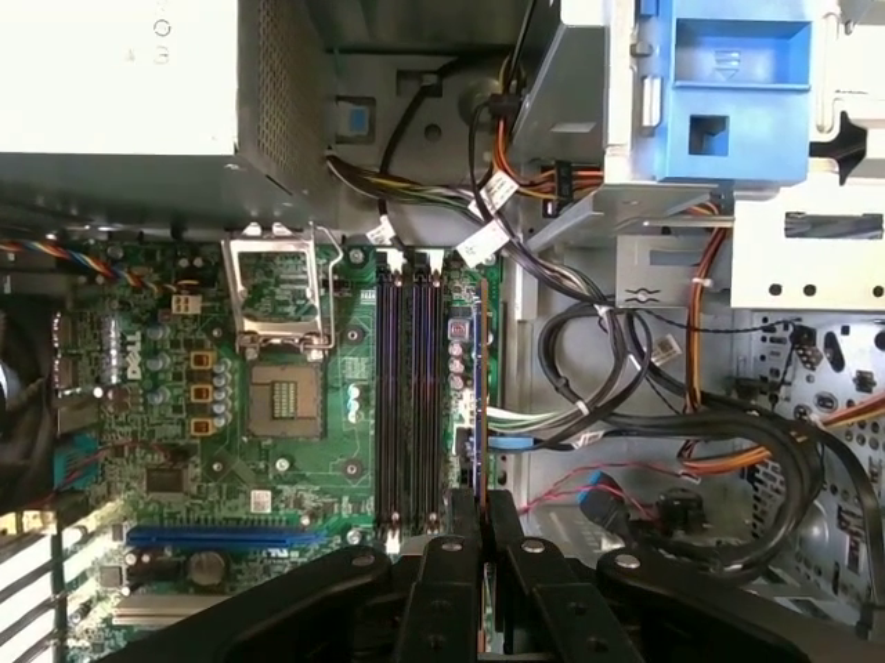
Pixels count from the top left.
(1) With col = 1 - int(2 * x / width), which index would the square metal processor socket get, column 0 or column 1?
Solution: column 1
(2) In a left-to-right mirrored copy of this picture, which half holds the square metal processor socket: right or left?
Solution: right
